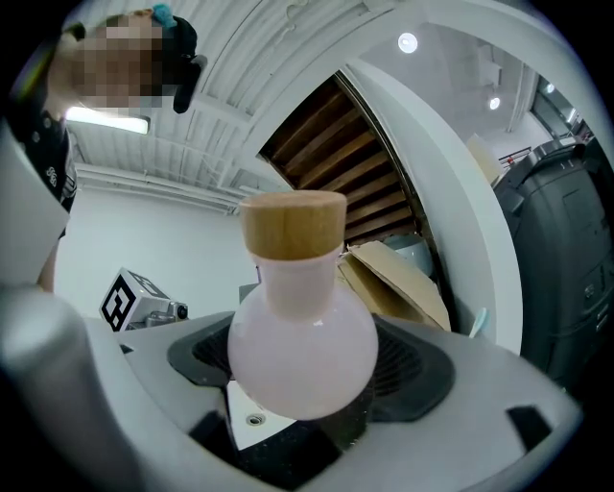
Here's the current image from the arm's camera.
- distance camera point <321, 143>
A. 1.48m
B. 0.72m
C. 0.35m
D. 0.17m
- A
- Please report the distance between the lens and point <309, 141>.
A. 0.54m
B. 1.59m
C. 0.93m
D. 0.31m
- B
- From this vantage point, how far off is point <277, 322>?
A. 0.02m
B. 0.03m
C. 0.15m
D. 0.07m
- D
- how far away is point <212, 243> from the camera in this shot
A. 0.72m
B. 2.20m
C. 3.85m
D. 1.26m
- B
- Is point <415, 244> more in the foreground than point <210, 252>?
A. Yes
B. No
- A
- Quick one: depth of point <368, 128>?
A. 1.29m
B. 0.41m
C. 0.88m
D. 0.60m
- A
